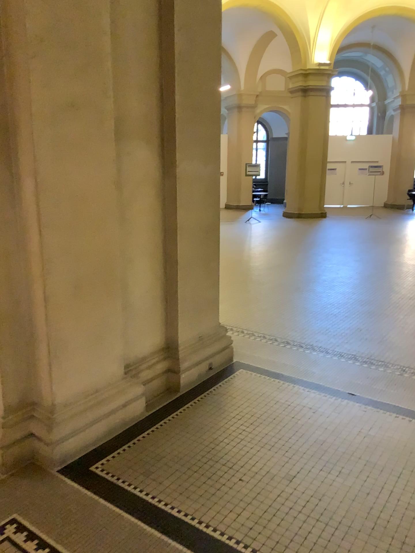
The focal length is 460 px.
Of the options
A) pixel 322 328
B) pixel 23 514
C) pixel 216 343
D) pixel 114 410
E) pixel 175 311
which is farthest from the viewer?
pixel 322 328

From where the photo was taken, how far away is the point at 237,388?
133 inches

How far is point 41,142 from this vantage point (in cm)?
225

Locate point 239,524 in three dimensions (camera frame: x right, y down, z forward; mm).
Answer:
(150, 1146, 2068)

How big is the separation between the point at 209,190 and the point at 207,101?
63cm

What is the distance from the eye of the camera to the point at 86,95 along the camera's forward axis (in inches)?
96.2

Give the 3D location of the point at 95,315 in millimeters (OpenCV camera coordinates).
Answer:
(-656, 265, 2703)

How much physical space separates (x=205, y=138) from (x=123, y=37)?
942 mm

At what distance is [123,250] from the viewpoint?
2.86 metres

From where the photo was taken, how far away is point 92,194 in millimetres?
2578

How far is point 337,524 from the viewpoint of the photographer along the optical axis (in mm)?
2074

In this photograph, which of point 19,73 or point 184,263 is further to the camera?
point 184,263

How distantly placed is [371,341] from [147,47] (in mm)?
3134

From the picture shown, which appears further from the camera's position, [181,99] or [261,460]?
[181,99]

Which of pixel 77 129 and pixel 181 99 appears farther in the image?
pixel 181 99

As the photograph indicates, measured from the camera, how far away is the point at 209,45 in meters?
3.25

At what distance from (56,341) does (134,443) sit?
0.77 metres

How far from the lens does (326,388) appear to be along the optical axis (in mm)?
3357

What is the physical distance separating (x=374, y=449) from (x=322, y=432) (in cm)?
31

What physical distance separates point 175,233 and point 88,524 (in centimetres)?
183

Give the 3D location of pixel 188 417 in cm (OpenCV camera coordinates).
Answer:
(-12, 95, 298)

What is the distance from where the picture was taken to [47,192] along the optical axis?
231 centimetres

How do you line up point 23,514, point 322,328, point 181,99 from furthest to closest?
1. point 322,328
2. point 181,99
3. point 23,514
